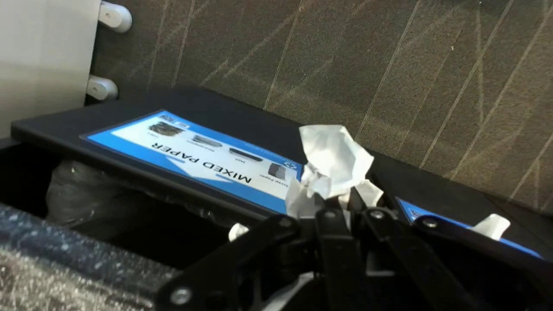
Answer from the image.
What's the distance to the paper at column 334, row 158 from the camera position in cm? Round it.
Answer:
~15 centimetres.
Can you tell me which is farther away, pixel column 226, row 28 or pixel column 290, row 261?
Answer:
Pixel column 226, row 28.
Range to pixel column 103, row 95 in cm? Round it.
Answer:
~107 centimetres.
